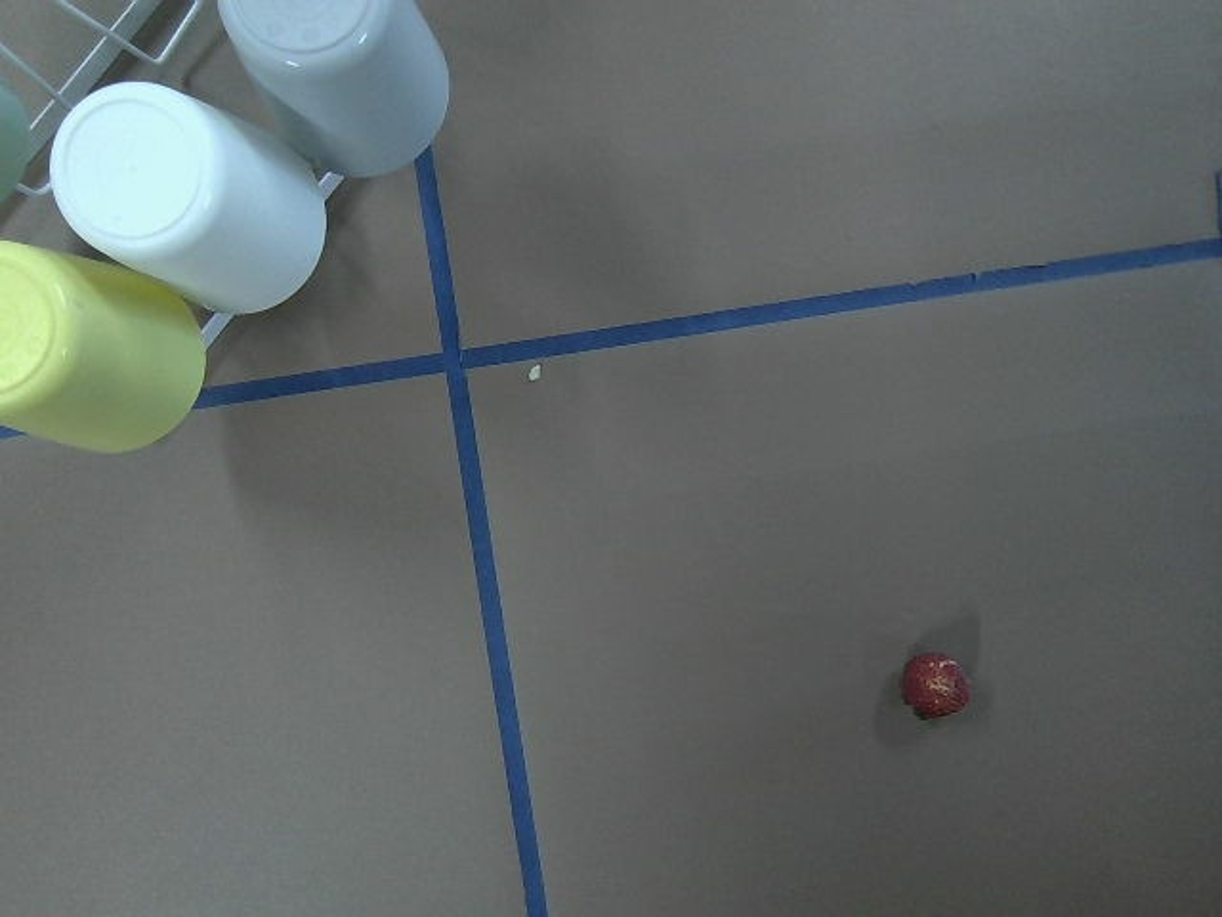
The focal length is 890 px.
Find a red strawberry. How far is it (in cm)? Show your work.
Pixel: (936, 682)
Endpoints: (904, 685), (967, 685)
Size in pixels = 967 - 904 = 63 px
True size ≈ 2.8 cm
Depth = focal length * true size / size in pixels = 890 * 2.8 / 63 = 39.6 cm
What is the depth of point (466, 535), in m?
0.44
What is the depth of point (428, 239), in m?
0.44
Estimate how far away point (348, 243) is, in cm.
43.9
